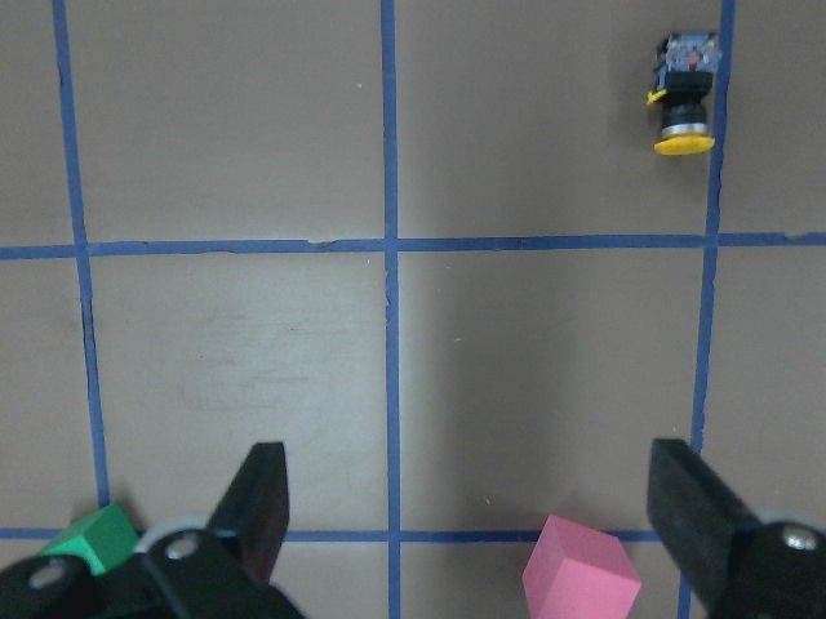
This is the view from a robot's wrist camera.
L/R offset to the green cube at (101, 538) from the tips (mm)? That's 264 mm to the left.
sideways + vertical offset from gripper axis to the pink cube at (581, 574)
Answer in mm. Aligning the claw with the pink cube at (581, 574) in the gripper frame takes 96 mm to the right and 203 mm down.
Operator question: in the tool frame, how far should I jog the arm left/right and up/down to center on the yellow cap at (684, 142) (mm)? Go 160 mm to the right and 97 mm up.
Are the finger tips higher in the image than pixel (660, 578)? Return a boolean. True.
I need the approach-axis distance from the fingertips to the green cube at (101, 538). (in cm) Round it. Around 26 cm forward.
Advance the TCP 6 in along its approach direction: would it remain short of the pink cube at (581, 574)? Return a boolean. true
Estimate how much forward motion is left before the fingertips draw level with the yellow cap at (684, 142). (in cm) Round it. Around 28 cm forward.
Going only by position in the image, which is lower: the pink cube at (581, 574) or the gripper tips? The pink cube at (581, 574) is lower in the image.
